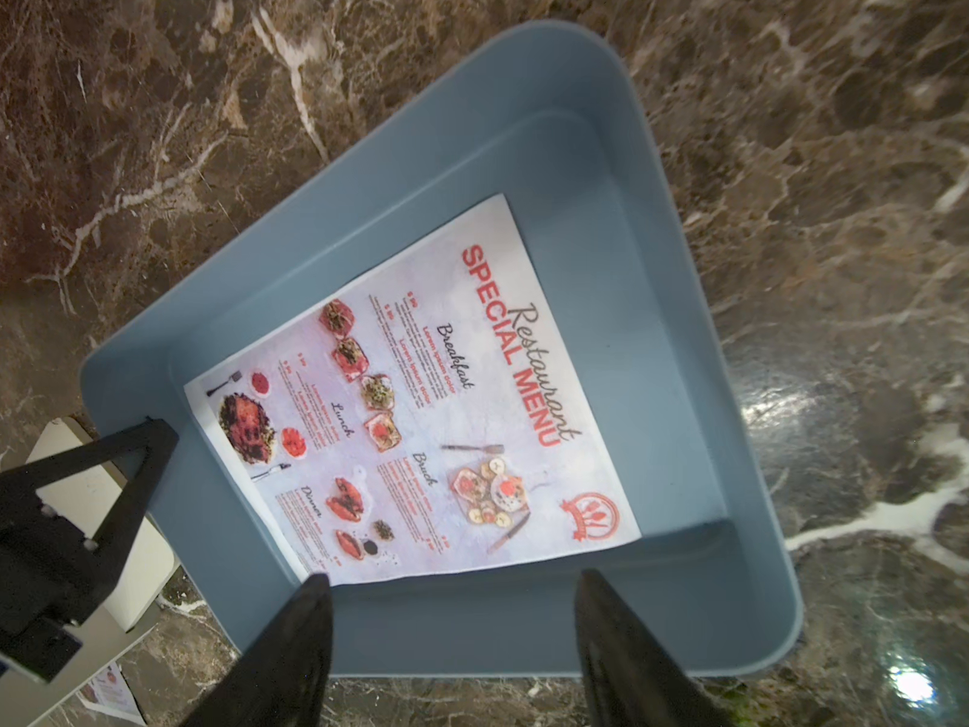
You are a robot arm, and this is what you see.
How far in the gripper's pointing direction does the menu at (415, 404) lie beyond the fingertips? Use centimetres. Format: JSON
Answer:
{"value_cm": 9.6}
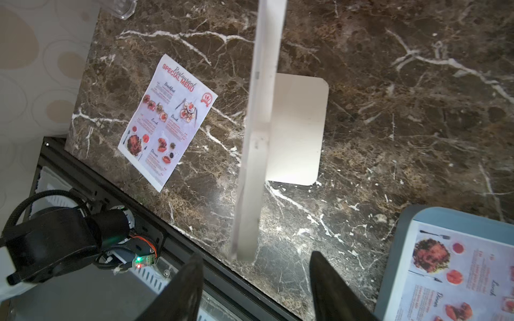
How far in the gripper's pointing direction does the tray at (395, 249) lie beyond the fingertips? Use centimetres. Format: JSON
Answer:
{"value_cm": 9.9}
